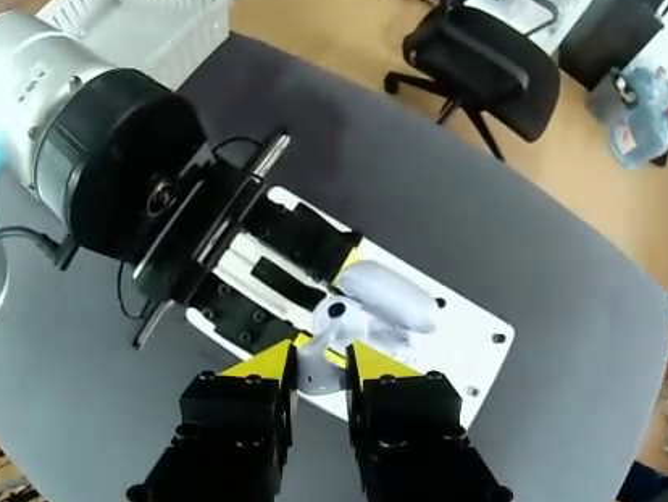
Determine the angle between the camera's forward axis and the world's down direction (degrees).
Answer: approx. 14 degrees
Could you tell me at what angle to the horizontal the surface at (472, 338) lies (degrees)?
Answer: approx. 0 degrees
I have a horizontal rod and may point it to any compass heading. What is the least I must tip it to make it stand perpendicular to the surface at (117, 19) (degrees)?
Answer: approx. 86 degrees
